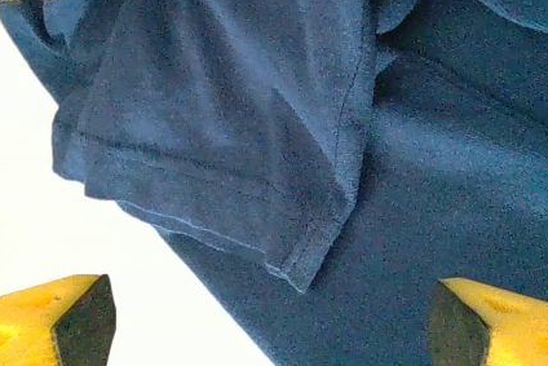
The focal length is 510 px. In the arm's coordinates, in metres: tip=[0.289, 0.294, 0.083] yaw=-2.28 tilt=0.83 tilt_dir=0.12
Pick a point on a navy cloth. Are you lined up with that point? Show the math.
Navy cloth: at (385, 73)
Where the gripper would land if it went straight down: (415, 247)
Offset right in the picture ≈ -0.006 m
Offset up in the picture ≈ 0.050 m
Picture right, in the arm's axes = (cos(yaw), sin(yaw)) = (cos(-2.28), sin(-2.28)) = (-0.651, -0.759)
Picture up, in the arm's axes = (-sin(yaw), cos(yaw)) = (0.759, -0.651)
Move = offset right × picture right + offset up × picture up = -0.006 × (-0.651, -0.759) + 0.050 × (0.759, -0.651) = (0.042, -0.028) m
Goal = tip + move = (0.289, 0.294) + (0.042, -0.028) = (0.331, 0.266) m
Distance to move = √(0.042² + (-0.028)²) = 0.050 m
Lined up (within 0.02 m)? 0.050 ≥ 0.02, so no
